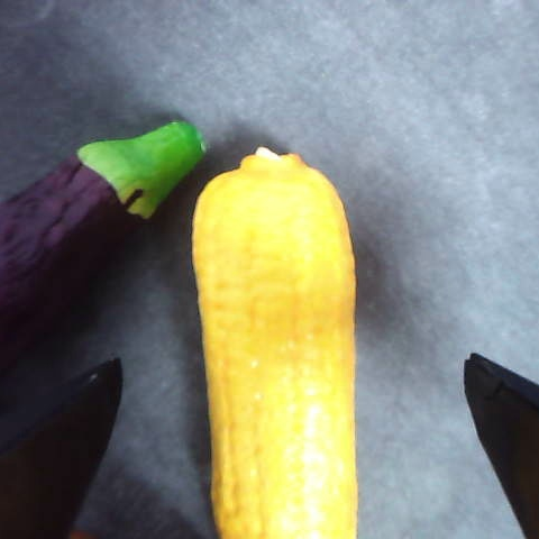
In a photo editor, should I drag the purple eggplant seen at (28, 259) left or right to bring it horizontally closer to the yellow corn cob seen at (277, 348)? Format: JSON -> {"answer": "right"}
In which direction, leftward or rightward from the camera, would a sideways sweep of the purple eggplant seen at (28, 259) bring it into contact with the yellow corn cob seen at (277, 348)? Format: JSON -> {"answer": "rightward"}
